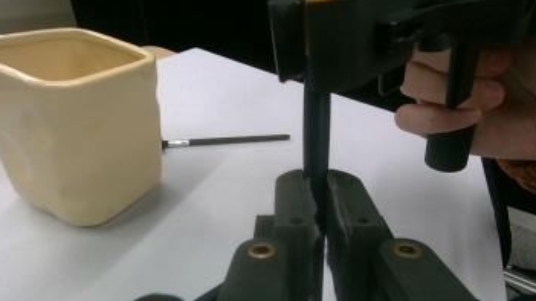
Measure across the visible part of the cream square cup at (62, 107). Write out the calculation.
Physical size ≈ 13.2 cm
Edge pixels: (55, 30), (73, 225)
Size in pixels = sqrt((73 - 55)^2 + (225 - 30)^2) = 196 px
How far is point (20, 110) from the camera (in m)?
0.17
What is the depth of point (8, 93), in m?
0.17
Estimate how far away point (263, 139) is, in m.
0.37
